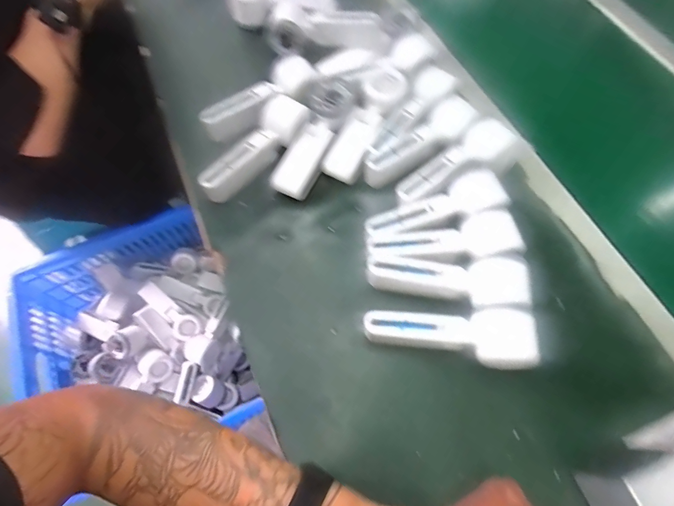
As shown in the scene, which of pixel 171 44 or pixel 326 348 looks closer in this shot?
pixel 326 348

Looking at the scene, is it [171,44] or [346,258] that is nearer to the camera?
[346,258]

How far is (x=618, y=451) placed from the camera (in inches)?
14.39

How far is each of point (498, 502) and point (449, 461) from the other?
0.170 ft

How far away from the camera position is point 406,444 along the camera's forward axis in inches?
14.69

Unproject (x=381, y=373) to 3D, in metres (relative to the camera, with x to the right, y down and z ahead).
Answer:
(0.047, 0.125, 0.404)

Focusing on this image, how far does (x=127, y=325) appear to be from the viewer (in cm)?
83.2

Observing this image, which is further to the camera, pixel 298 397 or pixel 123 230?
pixel 123 230

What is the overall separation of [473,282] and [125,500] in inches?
13.91

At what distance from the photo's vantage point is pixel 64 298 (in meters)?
0.865

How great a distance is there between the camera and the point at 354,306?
0.427 meters

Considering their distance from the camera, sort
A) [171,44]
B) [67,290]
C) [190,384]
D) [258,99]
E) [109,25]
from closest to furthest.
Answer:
1. [258,99]
2. [109,25]
3. [171,44]
4. [190,384]
5. [67,290]

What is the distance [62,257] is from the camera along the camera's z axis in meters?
0.774

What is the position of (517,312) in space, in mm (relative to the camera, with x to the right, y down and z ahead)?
(179, 58, 383)

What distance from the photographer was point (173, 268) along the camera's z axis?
89.6 centimetres

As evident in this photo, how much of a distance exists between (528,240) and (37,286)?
90.1cm

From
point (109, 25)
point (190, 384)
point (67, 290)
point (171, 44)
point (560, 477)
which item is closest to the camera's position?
point (560, 477)

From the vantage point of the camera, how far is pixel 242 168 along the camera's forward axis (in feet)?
1.556

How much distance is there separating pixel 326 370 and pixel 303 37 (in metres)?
0.470

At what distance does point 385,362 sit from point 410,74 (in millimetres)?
371

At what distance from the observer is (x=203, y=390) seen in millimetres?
774

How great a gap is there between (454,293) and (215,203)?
30.6 centimetres

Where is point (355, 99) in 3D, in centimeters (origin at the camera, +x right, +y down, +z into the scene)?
(2.4, -20.0, 50.6)
